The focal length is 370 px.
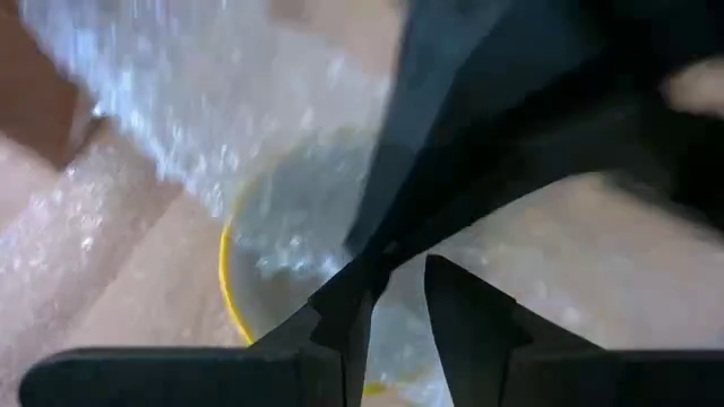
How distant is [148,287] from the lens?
197 mm

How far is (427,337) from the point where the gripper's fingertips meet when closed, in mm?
116

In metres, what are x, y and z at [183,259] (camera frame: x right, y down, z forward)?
(-0.101, 0.029, 0.204)

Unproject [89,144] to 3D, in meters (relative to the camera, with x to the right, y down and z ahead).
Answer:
(-0.163, -0.038, 0.214)

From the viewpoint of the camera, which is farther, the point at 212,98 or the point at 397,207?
the point at 212,98

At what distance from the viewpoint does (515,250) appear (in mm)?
240

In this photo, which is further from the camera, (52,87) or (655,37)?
(52,87)

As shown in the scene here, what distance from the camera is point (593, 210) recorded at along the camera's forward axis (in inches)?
9.92

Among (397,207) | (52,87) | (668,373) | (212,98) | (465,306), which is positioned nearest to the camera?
(668,373)

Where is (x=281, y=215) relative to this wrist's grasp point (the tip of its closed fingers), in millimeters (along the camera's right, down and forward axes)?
(-64, -14, 127)

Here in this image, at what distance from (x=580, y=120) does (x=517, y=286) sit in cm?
15.9

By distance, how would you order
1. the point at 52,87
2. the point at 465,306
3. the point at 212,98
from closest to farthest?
the point at 465,306, the point at 52,87, the point at 212,98

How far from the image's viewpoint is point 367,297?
0.273ft

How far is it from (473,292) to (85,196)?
0.223 m

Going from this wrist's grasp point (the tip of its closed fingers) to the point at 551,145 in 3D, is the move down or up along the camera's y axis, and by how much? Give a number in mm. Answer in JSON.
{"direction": "up", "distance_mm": 37}

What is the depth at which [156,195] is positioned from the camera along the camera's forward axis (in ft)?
0.693

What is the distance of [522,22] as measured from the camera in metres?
0.085

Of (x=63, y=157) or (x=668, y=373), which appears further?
(x=63, y=157)

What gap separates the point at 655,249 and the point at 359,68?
0.250 m

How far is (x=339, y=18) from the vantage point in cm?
27.8

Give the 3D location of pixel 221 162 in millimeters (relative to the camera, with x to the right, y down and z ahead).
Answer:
(-97, -31, 247)

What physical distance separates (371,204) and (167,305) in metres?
0.139

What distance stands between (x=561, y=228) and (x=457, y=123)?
0.186 m

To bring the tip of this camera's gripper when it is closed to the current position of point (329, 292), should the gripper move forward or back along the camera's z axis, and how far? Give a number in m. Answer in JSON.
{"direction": "back", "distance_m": 0.031}

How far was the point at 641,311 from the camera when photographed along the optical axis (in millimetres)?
238

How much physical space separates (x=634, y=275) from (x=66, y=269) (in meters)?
0.345

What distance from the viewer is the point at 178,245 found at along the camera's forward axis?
0.205 metres
